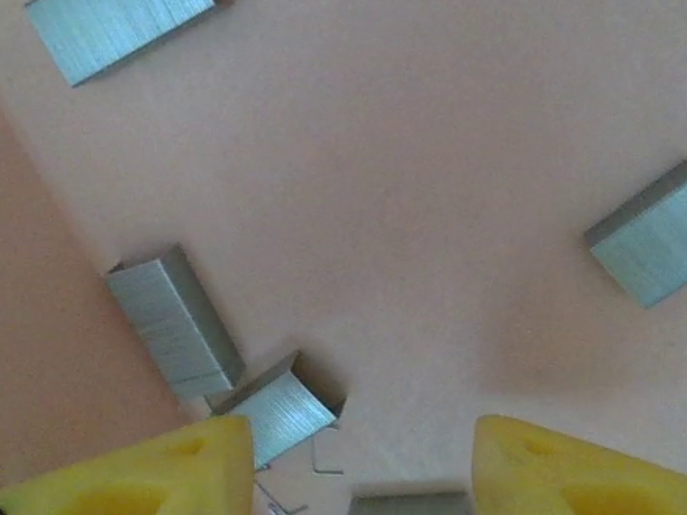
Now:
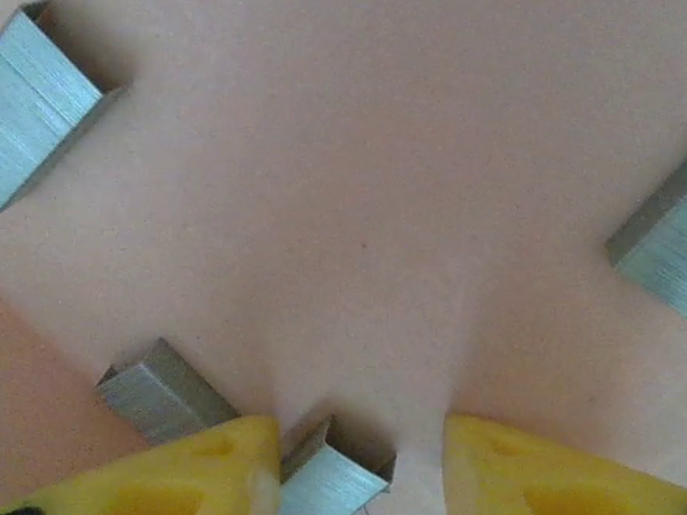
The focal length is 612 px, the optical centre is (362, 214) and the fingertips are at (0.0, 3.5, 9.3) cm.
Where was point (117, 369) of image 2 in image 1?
[130, 263]
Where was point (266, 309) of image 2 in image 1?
[282, 235]
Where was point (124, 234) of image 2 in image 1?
[177, 135]
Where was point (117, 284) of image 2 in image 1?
[155, 181]
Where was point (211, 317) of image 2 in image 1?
[229, 233]
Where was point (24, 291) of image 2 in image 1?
[64, 167]
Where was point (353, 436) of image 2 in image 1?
[320, 369]
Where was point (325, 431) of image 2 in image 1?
[294, 358]
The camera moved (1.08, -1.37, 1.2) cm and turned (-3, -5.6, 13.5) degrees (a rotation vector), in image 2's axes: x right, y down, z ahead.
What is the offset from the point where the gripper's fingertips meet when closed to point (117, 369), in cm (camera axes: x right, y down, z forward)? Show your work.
Same point in image 1: (130, 263)
Lens distortion: small
Corrected for the turn = (130, 263) rotated by (3, 5.6, -13.5) degrees = (210, 274)
Parallax in y = 274 - 369 = -95 px
Pixels from centre = 274 - 214 = 60 px
Depth = (focal length * move down - pixels from centre * move ahead) / parallax = (612 * (-1.37) - 60 * 1.2) / (-95) = (-838.44 - 72) / (-95) = -910.44 / (-95) = 9.6 cm
Right of the camera = (x - centre x) * depth / focal length = (117 - 362) * 9.6 / 612 = -3.8 cm
Down from the camera = (y - centre y) * depth / focal length = (369 - 214) * 9.6 / 612 = 2.4 cm
From the fingertips = (right, down, depth) - fingertips = (-3.8, 2.4, 9.6) - (0.0, 3.5, 9.3) = (-3.8, -1.1, 0.3) cm
Between the fingers? maybe
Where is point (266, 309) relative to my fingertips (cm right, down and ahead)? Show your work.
Same point in image 1: (282, 235)
Lens distortion: small
Corrected for the turn = (282, 235) rotated by (3, 5.6, -13.5) degrees = (345, 214)
Parallax in y = 214 - 309 = -95 px
Pixels from centre = 214 - 214 = 0 px
Depth = (focal length * move down - pixels from centre * move ahead) / parallax = (612 * (-1.37) - 0 * 1.2) / (-95) = (-838.44 - 0) / (-95) = -838.44 / (-95) = 8.8 cm
Right of the camera = (x - centre x) * depth / focal length = (266 - 362) * 8.8 / 612 = -1.4 cm
Down from the camera = (y - centre y) * depth / focal length = (309 - 214) * 8.8 / 612 = 1.4 cm
From the fingertips = (right, down, depth) - fingertips = (-1.4, 1.4, 8.8) - (0.0, 3.5, 9.3) = (-1.4, -2.1, -0.5) cm
Between the fingers? no
